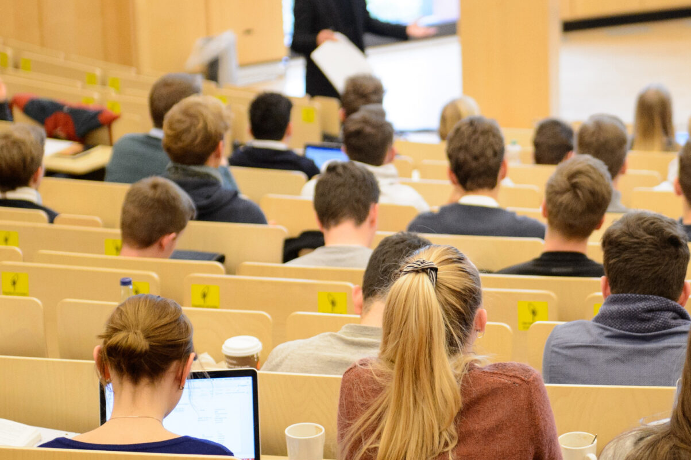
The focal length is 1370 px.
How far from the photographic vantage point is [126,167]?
20.8 feet

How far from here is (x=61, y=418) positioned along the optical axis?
3.52 meters

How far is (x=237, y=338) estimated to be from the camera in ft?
11.6

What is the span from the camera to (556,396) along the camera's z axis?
10.6 feet

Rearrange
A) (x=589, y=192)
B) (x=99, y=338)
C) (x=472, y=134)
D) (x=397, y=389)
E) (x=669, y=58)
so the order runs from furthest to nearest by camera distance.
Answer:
(x=669, y=58) > (x=472, y=134) > (x=589, y=192) > (x=99, y=338) > (x=397, y=389)

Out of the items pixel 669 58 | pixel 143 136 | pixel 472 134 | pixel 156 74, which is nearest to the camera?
pixel 472 134

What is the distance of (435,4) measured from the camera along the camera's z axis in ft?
45.1

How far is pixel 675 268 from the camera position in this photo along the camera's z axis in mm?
3428

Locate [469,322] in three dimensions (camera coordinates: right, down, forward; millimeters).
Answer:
(258, 192, 2849)

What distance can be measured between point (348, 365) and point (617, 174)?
283 centimetres

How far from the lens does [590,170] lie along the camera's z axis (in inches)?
171

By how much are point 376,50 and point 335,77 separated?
4.87 metres

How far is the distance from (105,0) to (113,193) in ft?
18.7

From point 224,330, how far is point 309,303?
406 millimetres

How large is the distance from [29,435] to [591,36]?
11.4m

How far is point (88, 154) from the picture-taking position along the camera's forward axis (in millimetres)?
7664

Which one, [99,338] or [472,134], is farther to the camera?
[472,134]

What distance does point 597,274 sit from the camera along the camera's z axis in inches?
172

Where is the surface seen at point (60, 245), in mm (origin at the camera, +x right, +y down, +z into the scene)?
(-1017, 56, 5057)

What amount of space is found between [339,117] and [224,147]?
9.32ft

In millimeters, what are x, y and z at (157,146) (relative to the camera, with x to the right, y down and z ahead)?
(-855, -383, 6376)

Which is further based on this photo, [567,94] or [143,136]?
[567,94]

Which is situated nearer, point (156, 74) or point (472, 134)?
point (472, 134)
